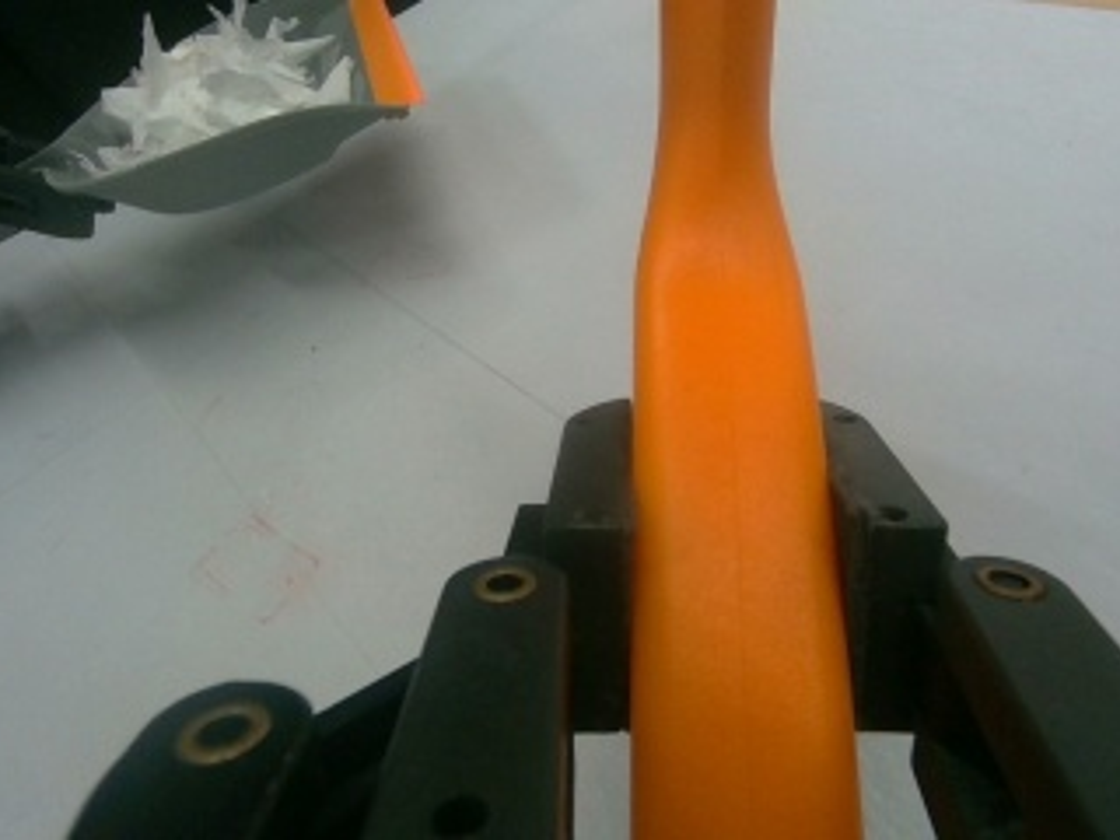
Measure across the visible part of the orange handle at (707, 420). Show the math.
Physical size ≈ 2.2 cm
Edge pixels: (636, 423), (817, 417)
Size in pixels = sqrt((817 - 636)^2 + (423 - 417)^2) = 181 px
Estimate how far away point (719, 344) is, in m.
0.095
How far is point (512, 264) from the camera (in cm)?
31.6
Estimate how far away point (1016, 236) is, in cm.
25.3
